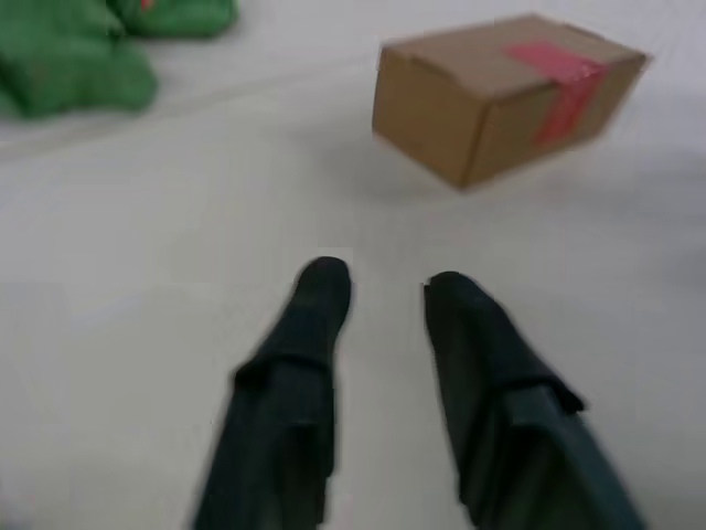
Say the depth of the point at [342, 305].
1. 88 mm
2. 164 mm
1
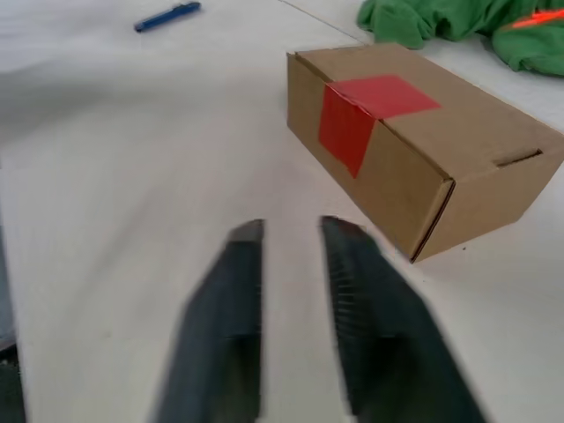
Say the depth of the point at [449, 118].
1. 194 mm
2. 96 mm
1
